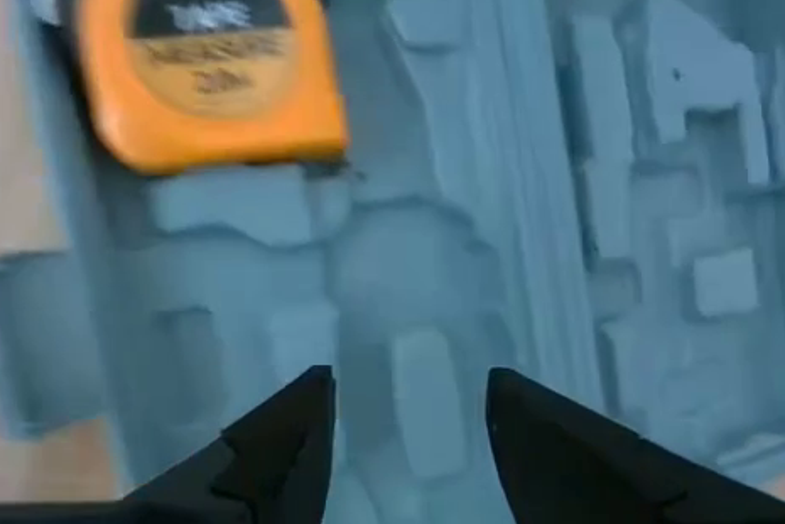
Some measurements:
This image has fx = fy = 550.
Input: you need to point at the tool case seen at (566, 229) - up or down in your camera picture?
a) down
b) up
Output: b
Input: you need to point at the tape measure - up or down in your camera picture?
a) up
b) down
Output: a
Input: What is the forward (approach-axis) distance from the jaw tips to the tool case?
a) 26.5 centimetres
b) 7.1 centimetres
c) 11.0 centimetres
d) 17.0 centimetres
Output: b
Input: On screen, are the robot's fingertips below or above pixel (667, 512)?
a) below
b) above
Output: b
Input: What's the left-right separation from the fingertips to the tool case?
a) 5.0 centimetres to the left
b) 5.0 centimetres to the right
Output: b
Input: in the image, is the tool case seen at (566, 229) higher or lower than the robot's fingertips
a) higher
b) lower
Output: a
